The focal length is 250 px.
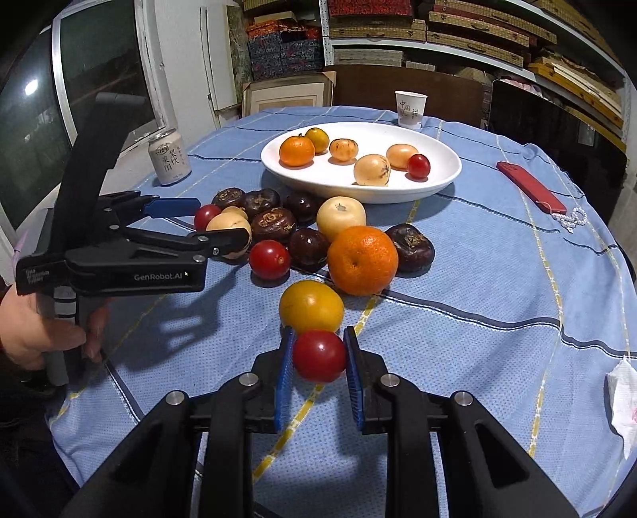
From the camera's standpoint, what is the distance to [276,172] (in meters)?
0.229

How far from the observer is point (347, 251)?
0.493ft

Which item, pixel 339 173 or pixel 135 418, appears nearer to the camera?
pixel 135 418

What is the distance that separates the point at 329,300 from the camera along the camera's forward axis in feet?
0.442

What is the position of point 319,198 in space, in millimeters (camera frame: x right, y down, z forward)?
(0, -70, 227)

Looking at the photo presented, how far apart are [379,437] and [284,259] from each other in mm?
131

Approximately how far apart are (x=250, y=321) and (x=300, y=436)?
8.4cm

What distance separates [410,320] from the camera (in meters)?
0.152

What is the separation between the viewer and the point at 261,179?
308mm

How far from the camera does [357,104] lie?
112.7cm

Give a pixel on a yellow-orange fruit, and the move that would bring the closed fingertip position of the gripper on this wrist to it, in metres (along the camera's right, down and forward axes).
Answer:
(311, 306), offset (-0.005, -0.018, 0.001)

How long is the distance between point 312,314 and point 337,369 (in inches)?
1.42

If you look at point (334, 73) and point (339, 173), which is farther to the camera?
point (334, 73)

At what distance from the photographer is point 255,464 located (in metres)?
0.098

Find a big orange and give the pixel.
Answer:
(362,260)

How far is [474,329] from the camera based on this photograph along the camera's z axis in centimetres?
14.2

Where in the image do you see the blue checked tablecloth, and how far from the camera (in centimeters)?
(478,287), 16.5 centimeters

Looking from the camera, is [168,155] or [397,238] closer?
[397,238]

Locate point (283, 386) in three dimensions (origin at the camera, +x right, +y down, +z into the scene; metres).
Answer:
(-0.013, 0.041, 0.082)

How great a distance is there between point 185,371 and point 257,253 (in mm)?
98
